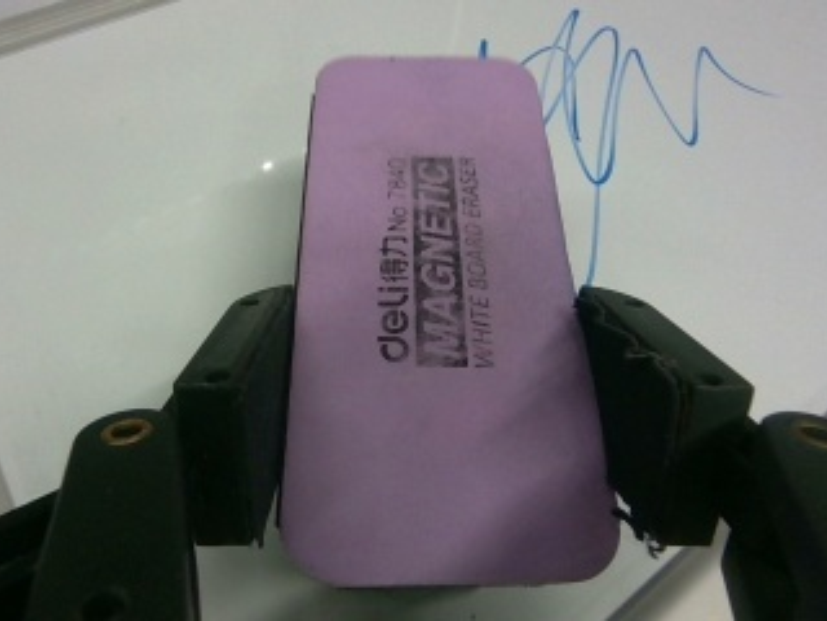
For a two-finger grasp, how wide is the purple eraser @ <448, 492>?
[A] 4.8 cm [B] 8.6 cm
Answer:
A
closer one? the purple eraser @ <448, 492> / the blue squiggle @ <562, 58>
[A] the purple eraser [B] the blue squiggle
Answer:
A
